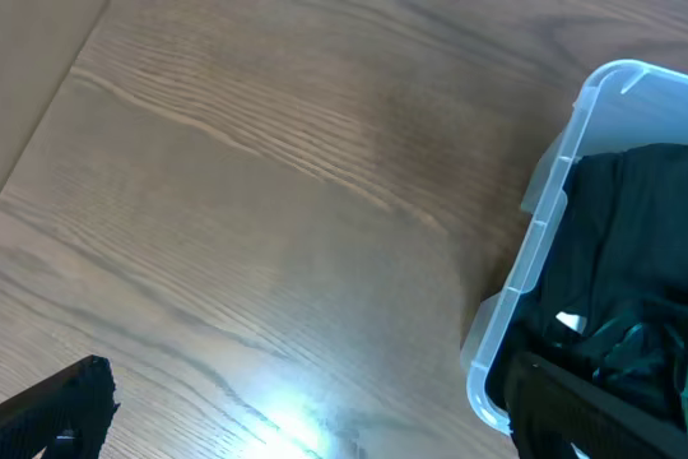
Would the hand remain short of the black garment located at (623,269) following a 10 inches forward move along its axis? No.
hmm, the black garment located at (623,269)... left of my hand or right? Right.
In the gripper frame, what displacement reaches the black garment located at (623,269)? Right: 9.3 inches, down: 3.3 inches, forward: 7.3 inches.
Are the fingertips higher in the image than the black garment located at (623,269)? No.
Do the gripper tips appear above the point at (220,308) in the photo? No.
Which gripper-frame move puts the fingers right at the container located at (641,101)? Right: 10.5 inches, up: 0.9 inches, forward: 10.3 inches.
